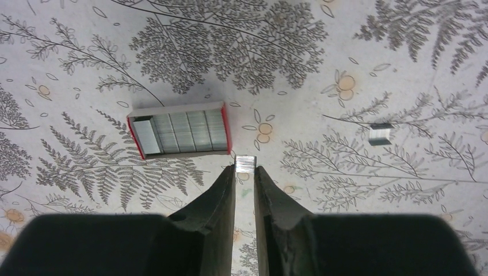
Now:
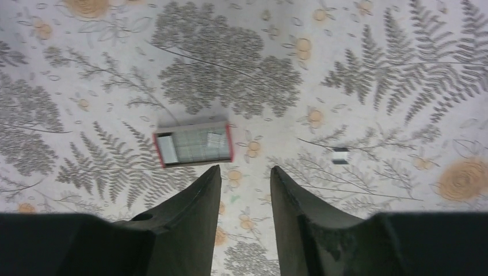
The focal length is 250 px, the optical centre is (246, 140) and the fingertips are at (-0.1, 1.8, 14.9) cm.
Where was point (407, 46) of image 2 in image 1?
out of view
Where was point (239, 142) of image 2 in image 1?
[245, 126]
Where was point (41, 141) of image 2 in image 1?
[7, 140]
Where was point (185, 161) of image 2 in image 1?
[171, 151]
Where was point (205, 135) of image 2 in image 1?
[195, 120]
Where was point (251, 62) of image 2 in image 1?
[254, 14]
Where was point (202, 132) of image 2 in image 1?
[192, 116]
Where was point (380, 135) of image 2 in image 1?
[437, 103]
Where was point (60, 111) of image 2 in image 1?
[18, 102]
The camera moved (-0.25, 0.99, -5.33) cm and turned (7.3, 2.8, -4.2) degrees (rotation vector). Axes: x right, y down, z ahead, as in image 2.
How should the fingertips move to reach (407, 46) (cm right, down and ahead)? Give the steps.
In image 1: out of view, so can't triangulate
Estimated depth: about 19.2 cm
Right of the camera: about 12.6 cm
Down from the camera: about -7.4 cm
Offset = (right, down, depth) - fingertips = (12.6, -7.4, 19.2) - (-0.1, 1.8, 14.9) = (12.7, -9.2, 4.3) cm
Between the fingers? no
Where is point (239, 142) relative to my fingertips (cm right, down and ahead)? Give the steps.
In image 1: (245, 126)
Lens distortion: small
Corrected for the turn = (245, 126) rotated by (-7.3, -2.8, 4.2) degrees = (233, 157)
Disparity in y = 157 - 142 = 15 px
Pixels from centre = 157 - 140 = 17 px
Depth = (focal length * move down - pixels from centre * move ahead) / disparity = (250 * 0.99 - 17 * (-5.33)) / 15 = (247.5 - (-90.61)) / 15 = 338.11 / 15 = 22.5 cm
Right of the camera = (x - centre x) * depth / focal length = (239 - 246) * 22.5 / 250 = -0.6 cm
Down from the camera = (y - centre y) * depth / focal length = (142 - 140) * 22.5 / 250 = 0.2 cm
Offset = (right, down, depth) - fingertips = (-0.6, 0.2, 22.5) - (-0.1, 1.8, 14.9) = (-0.5, -1.6, 7.6) cm
Between the fingers? no
